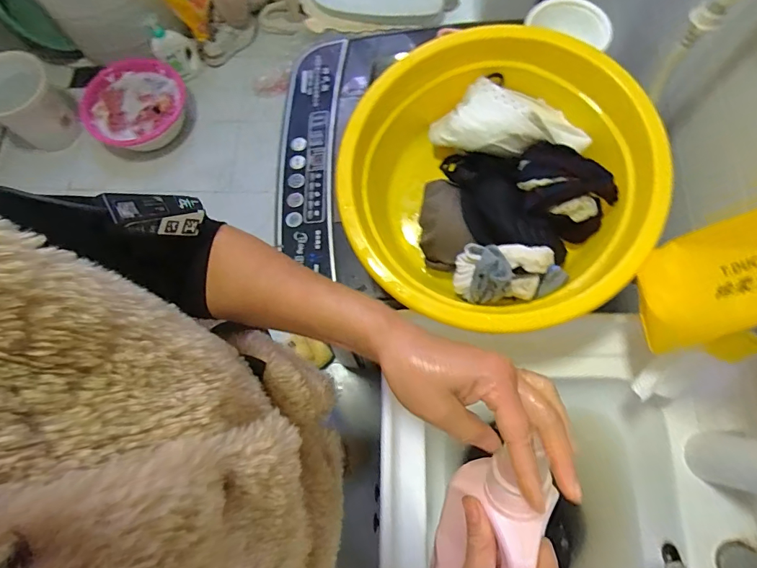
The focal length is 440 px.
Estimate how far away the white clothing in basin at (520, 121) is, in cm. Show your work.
Edges: (431, 123), (591, 143)
Physical size ≈ 20.3 cm
Size in the image = √((591 - 431)² + (143 - 123)²) = 161 px
Depth = focal length · physical size / size in the image = 440 · 20.3 / 161 = 55.5 cm
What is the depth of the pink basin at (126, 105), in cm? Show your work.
Edges: (78, 105), (186, 105)
Physical size ≈ 38.6 cm
Size in the image = 186 - 78 = 108 px
Depth = focal length · physical size / size in the image = 440 · 38.6 / 108 = 157.3 cm
